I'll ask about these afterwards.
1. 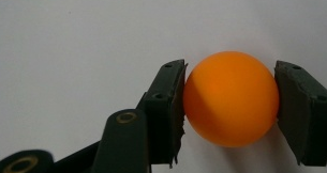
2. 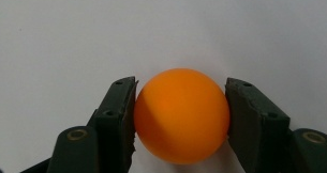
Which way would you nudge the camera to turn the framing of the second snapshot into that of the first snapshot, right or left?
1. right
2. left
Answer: 2
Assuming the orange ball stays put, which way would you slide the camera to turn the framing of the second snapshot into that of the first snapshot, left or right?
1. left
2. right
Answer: 1
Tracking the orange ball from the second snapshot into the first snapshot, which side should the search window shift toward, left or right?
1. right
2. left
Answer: 1
